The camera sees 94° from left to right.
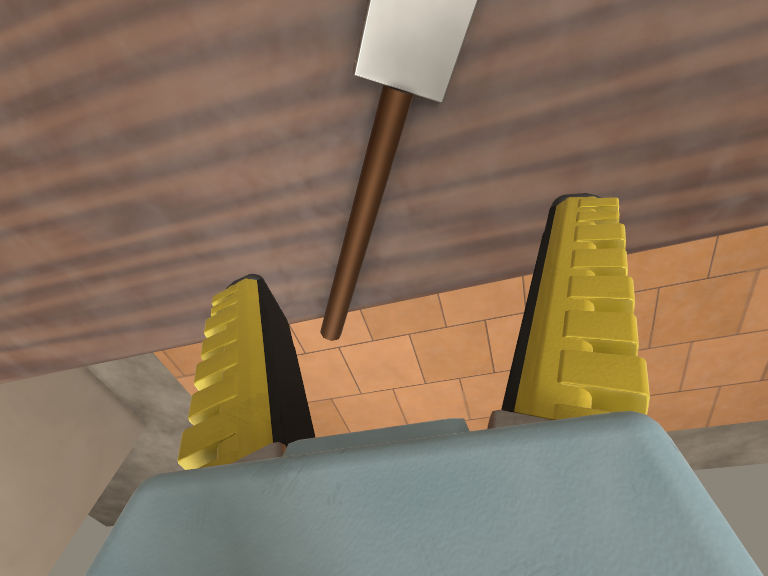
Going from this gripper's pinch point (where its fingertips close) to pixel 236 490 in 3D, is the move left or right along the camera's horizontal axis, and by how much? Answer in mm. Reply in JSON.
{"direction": "left", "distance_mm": 29}

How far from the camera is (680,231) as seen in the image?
0.329m

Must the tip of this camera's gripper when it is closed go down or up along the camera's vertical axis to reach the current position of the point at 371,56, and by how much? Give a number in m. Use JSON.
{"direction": "up", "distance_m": 0.151}

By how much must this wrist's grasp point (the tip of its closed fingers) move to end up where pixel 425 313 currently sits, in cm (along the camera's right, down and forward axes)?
(15.1, 10.4, 123.4)

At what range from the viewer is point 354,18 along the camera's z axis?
0.251 meters

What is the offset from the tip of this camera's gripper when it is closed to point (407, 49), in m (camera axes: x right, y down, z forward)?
(0.009, -0.156, 0.106)

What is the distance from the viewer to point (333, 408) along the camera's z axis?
5.660ft

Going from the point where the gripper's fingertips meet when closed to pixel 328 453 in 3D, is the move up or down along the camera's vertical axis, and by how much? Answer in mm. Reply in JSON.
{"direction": "down", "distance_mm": 32}

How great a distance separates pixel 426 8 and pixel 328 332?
0.290 m

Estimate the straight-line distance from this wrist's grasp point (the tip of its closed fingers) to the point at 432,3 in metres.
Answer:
0.201

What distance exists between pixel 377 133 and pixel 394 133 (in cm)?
1.3

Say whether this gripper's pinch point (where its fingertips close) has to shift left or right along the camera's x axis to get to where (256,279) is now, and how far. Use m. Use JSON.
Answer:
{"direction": "left", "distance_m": 0.057}

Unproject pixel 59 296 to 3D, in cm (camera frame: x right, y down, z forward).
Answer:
(-36.6, 1.0, 40.6)

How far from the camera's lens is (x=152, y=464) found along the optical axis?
211.2cm

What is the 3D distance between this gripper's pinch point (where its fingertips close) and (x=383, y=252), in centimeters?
21.7

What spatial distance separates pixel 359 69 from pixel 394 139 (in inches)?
2.06

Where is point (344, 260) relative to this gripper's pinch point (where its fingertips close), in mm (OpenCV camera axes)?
(-44, -19, 197)

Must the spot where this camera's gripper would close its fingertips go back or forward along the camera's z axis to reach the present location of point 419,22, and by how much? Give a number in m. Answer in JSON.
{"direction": "forward", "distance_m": 0.098}

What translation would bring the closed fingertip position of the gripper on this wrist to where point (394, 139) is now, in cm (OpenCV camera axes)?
(0.1, -10.6, 13.6)

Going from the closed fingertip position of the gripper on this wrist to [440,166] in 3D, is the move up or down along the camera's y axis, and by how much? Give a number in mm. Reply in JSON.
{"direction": "up", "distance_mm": 96}
